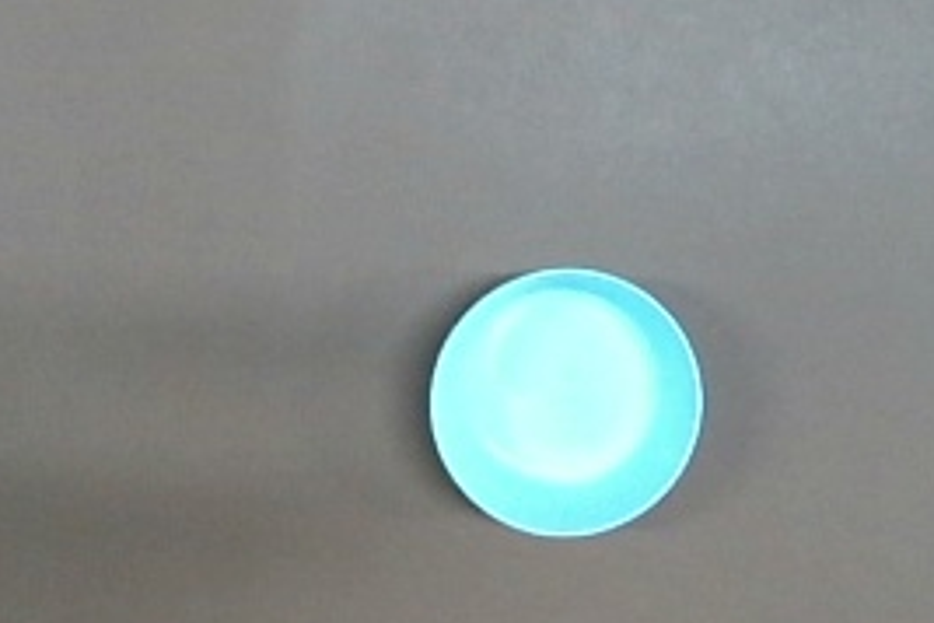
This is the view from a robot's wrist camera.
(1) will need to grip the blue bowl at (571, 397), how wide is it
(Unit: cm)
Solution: roughly 12.2 centimetres
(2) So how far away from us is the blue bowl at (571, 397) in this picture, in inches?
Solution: roughly 24.5 inches
